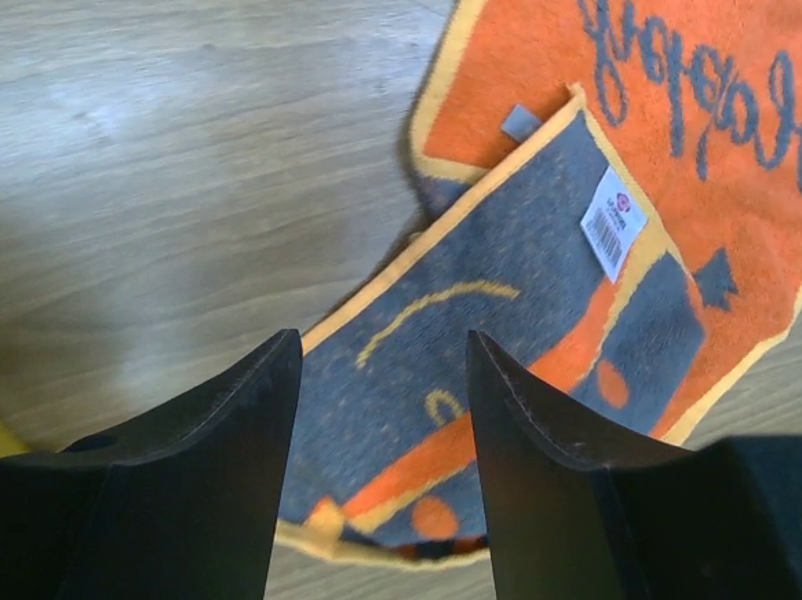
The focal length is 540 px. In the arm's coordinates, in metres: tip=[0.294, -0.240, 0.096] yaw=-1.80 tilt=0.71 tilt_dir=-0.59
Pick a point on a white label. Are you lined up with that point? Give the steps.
White label: at (612, 225)
Spot straight below the gripper: (335, 283)
Error right in the image ≈ 0.113 m
Error up in the image ≈ 0.023 m
Image right, in the arm's axes = (cos(yaw), sin(yaw)) = (cos(-1.80), sin(-1.80)) = (-0.227, -0.974)
Image up, in the arm's axes = (-sin(yaw), cos(yaw)) = (0.974, -0.227)
Move = error right × image right + error up × image up = 0.113 × (-0.227, -0.974) + 0.023 × (0.974, -0.227) = (-0.003, -0.115) m
Target = tip + move = (0.294, -0.240) + (-0.003, -0.115) = (0.291, -0.355) m
Length of the move = √((-0.003)² + (-0.115)²) = 0.115 m
Lined up (within 0.02 m)? 0.115 ≥ 0.02, so no
